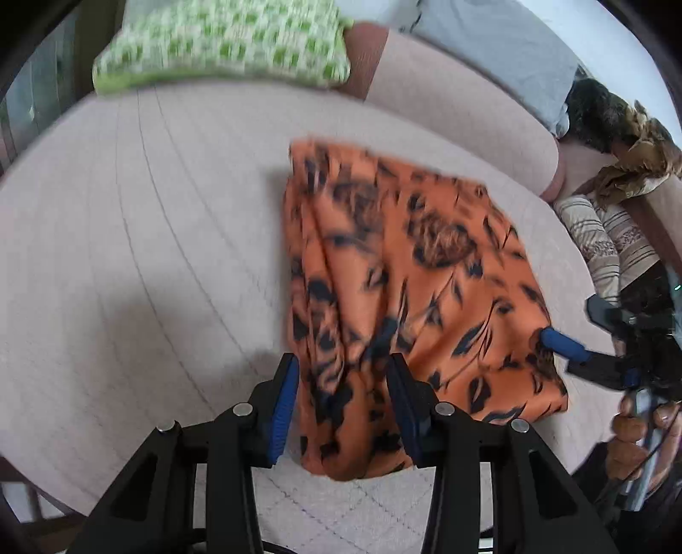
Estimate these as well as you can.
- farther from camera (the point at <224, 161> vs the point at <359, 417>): The point at <224, 161>
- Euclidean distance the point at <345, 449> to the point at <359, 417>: 14 millimetres
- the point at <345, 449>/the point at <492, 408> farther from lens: The point at <492, 408>
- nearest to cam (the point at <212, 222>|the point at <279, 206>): The point at <212, 222>
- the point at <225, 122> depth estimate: 243 millimetres
